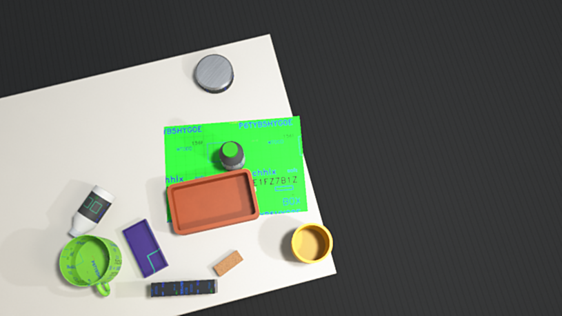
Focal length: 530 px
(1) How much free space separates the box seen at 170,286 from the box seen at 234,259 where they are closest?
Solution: 0.8 cm
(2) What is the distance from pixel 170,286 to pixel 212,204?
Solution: 19.2 cm
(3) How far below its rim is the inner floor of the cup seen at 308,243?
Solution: 8.3 cm
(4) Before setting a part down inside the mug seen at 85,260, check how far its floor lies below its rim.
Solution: 8.2 cm
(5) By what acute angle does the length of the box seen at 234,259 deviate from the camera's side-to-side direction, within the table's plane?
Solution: 36°
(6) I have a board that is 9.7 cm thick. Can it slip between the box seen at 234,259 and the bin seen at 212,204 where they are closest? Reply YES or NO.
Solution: NO
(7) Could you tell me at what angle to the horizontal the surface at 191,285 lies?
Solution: 0°
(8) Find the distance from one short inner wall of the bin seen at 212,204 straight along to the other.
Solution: 16.5 cm
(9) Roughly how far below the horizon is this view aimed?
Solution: 78°
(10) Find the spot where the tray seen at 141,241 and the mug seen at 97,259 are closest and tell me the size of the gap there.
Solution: 2.3 cm
